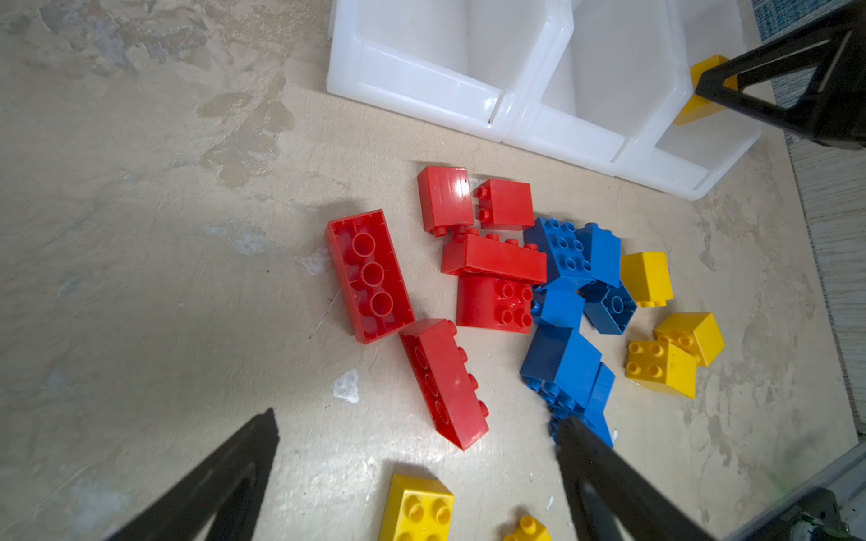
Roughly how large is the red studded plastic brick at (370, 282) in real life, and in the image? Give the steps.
True span ≈ 6.5 cm
Opposite edges: (351, 217), (387, 335)
Span in the image = √((387 - 351)² + (335 - 217)²) = 123 px
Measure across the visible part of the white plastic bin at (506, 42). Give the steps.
True span ≈ 13.2 cm
Opposite edges: (329, 70), (552, 70)
Span in the image = 552 - 329 = 223 px
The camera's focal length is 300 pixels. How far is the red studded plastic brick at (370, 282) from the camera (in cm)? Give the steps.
Depth = focal length × true span / span in the image = 300 × 6.5 / 123 = 15.9 cm
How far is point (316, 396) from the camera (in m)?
0.17
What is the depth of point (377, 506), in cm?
17.0
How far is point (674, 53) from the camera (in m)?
0.22
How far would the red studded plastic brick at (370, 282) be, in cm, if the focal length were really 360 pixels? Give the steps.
Depth = focal length × true span / span in the image = 360 × 6.5 / 123 = 19.0 cm
